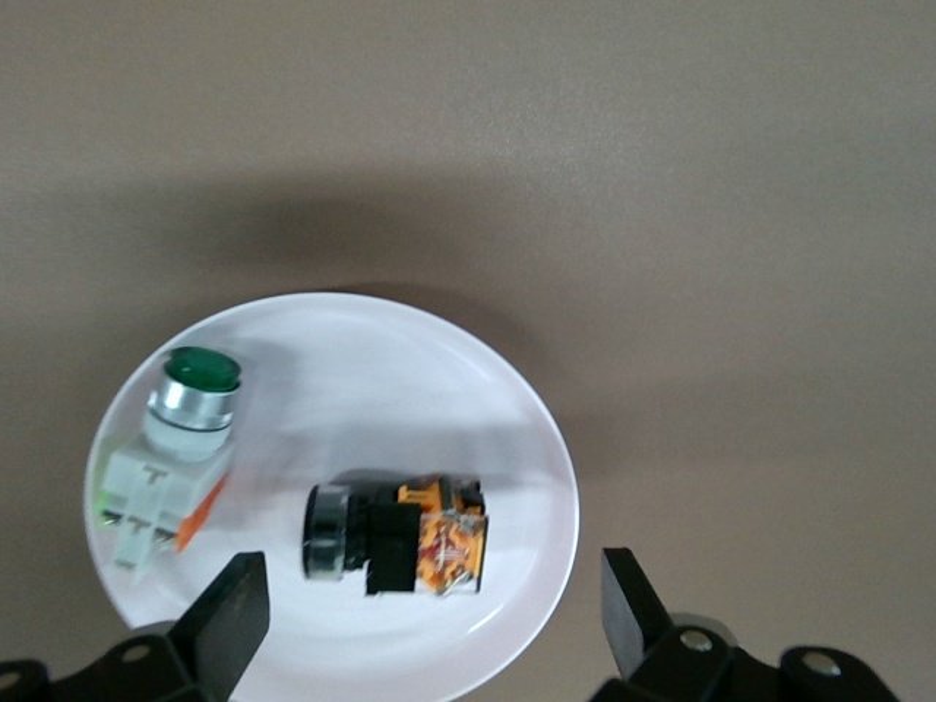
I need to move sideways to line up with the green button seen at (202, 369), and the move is 8 centimetres left.
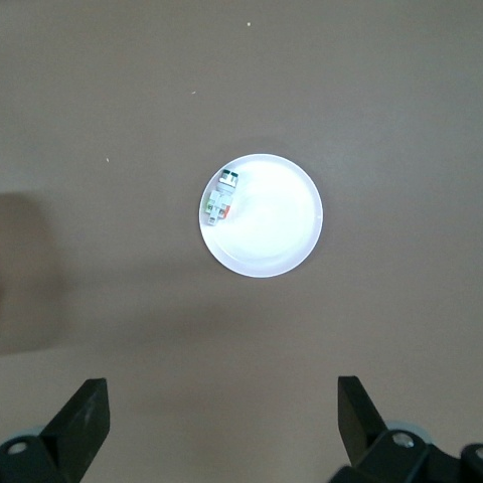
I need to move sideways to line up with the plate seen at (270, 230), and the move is 5 centimetres right.
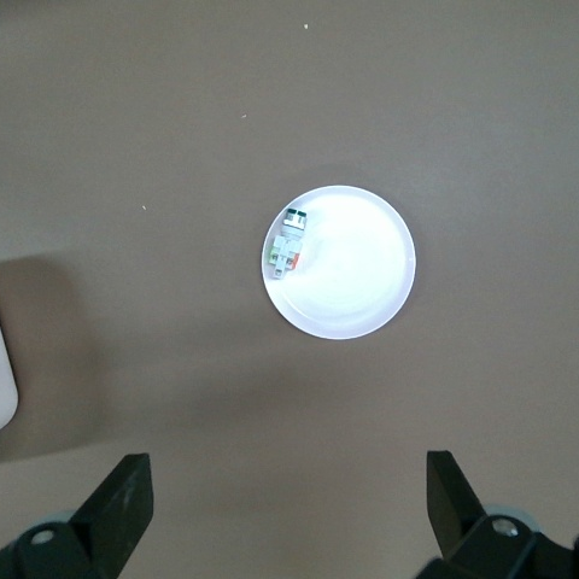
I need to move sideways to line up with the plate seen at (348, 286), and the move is 5 centimetres right.
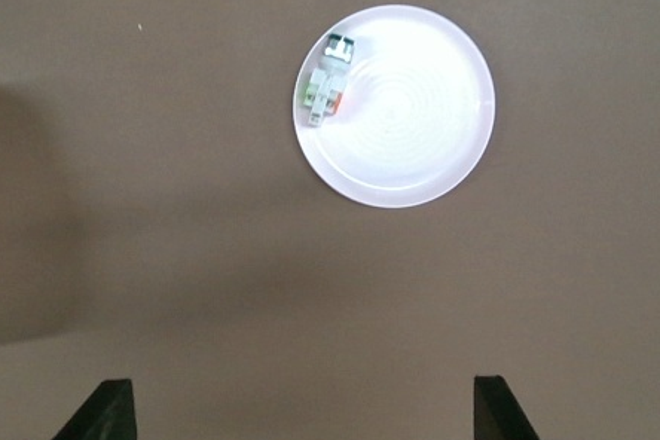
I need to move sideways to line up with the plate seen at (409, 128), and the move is 8 centimetres right.
